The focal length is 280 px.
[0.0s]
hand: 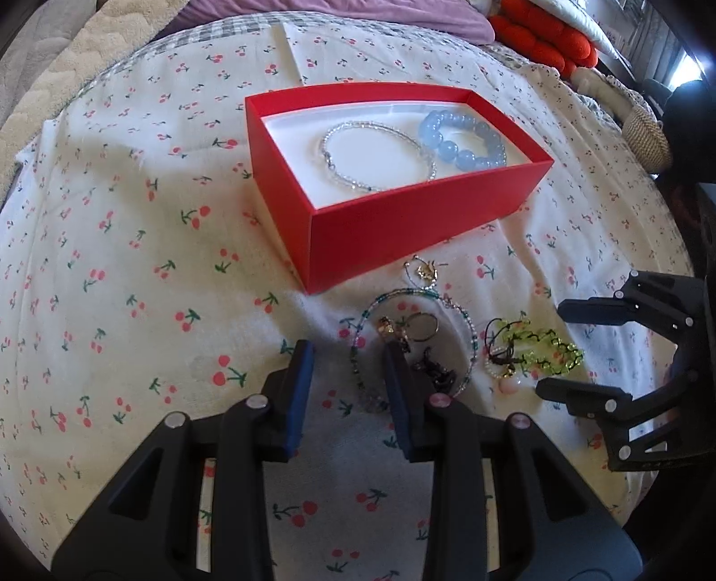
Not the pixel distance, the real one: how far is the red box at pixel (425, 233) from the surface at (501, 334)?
7.1 cm

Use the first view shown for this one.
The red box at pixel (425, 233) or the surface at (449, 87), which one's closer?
The red box at pixel (425, 233)

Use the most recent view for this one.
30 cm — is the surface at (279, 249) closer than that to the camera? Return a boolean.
True

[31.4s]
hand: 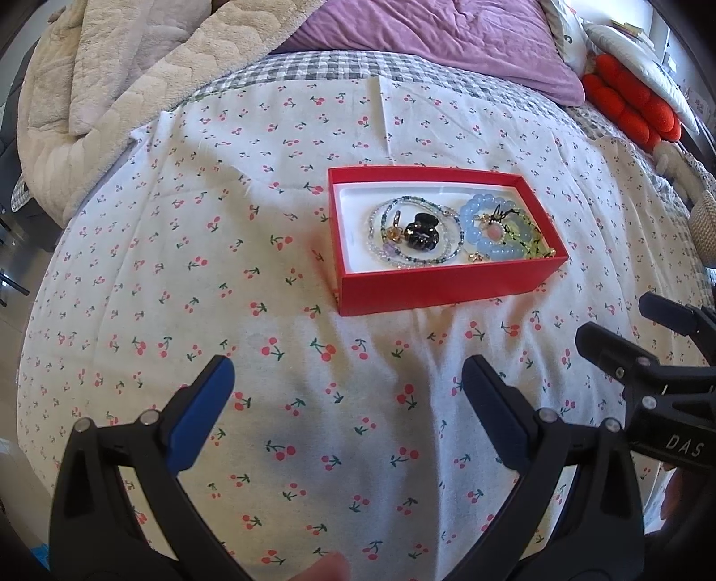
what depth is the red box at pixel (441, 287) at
17.1 cm

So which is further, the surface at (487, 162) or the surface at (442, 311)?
The surface at (487, 162)

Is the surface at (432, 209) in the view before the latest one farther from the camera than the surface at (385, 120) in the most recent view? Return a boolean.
False

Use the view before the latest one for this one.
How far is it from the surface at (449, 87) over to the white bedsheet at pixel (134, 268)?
23.7 cm

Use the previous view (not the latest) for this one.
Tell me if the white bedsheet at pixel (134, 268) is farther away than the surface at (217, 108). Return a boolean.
False

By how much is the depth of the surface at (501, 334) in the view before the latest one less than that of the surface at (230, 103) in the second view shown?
15.8 cm

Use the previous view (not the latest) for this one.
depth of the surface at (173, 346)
10.5 cm

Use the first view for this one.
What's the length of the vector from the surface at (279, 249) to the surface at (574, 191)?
30.9 cm

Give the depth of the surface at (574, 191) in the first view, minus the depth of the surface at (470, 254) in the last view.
3.5 cm

